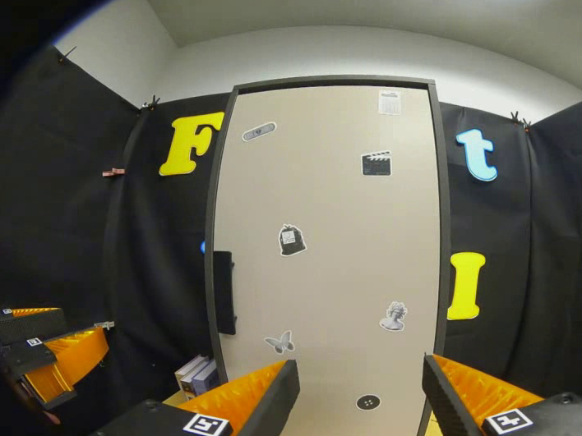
Taking pixel (x=434, y=160) as the closer one, how much farther is pixel (x=193, y=211) (millimeters)? Roughly is fine. -> 605
Taking pixel (x=390, y=382) as the closer one, how much farther is pixel (x=390, y=117) (millimeters)? Roughly is fine. -> 71
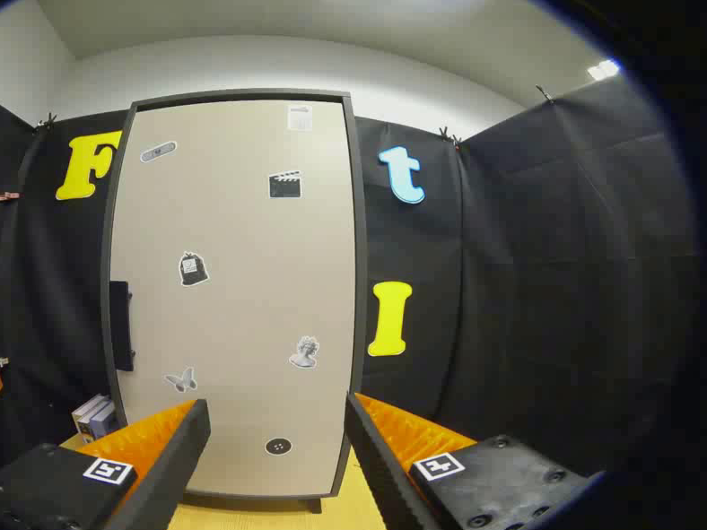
Taking pixel (x=195, y=160) as the closer one, how much farther is pixel (x=385, y=333) (millimeters)? Roughly is fine. -> 828
